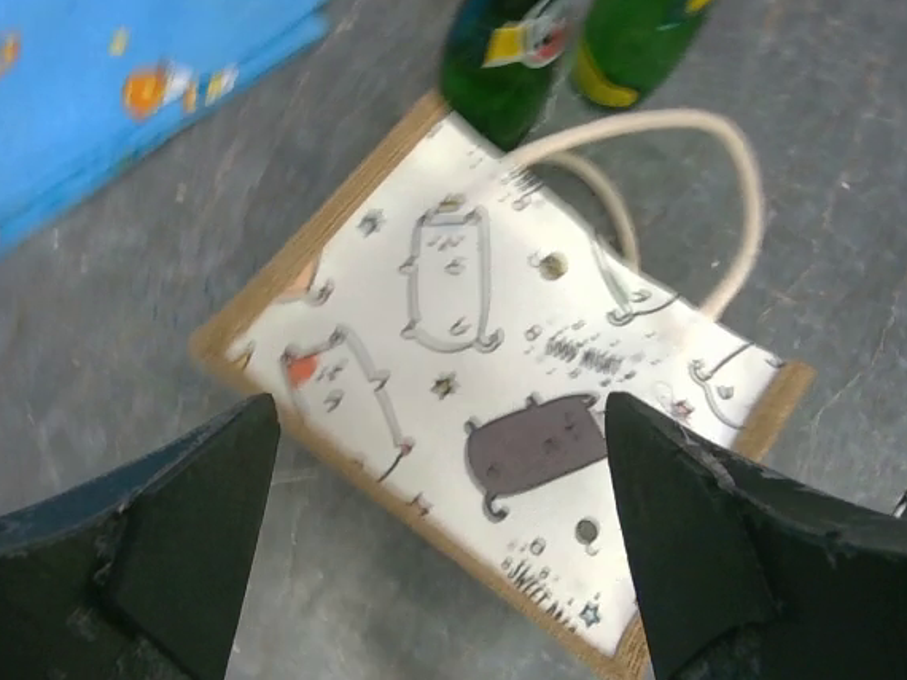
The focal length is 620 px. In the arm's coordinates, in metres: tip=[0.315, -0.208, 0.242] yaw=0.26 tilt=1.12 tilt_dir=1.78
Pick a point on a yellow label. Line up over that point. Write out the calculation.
Yellow label: pixel (599, 88)
Going straight down, the gripper lands at: (416, 431)
Error right in the image ≈ 0.125 m
Error up in the image ≈ 0.229 m
Image right, in the arm's axes = (cos(yaw), sin(yaw)) = (cos(0.26), sin(0.26)) = (0.966, 0.257)
Image up, in the arm's axes = (-sin(yaw), cos(yaw)) = (-0.257, 0.966)
Move = error right × image right + error up × image up = 0.125 × (0.966, 0.257) + 0.229 × (-0.257, 0.966) = (0.062, 0.253) m
Target = tip + move = (0.315, -0.208) + (0.062, 0.253) = (0.377, 0.045) m
Length of the move = √(0.062² + 0.253²) = 0.260 m
Lined up before moving (within 0.02 m)? 0.260 ≥ 0.02, so no
